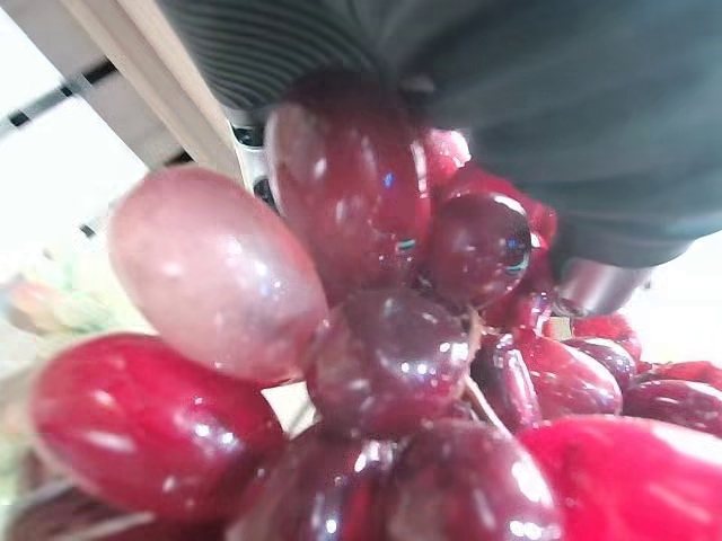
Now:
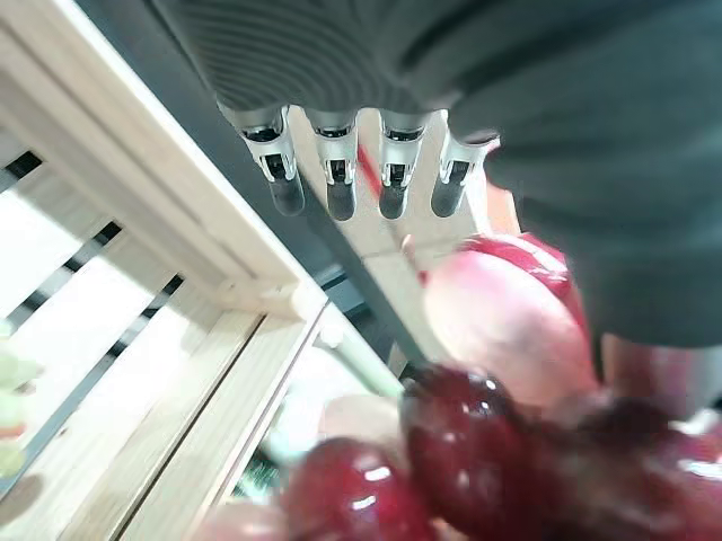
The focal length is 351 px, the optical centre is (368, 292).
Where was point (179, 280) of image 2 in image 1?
hidden
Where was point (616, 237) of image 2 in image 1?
on the gripper
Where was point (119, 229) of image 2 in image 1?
hidden
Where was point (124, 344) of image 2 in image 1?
hidden
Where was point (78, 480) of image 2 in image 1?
hidden
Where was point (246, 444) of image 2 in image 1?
hidden
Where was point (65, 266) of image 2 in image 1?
hidden
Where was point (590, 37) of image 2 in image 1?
on the gripper
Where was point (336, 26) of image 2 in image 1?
on the gripper
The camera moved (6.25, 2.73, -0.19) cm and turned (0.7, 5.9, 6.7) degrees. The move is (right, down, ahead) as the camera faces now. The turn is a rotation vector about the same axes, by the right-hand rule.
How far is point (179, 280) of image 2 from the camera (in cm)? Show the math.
Same point in image 1: hidden, so can't triangulate
Depth ≈ 39.0 cm
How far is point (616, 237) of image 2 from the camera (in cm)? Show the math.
Same point in image 1: it moves with the camera, so can't triangulate
Depth ≈ 6.1 cm
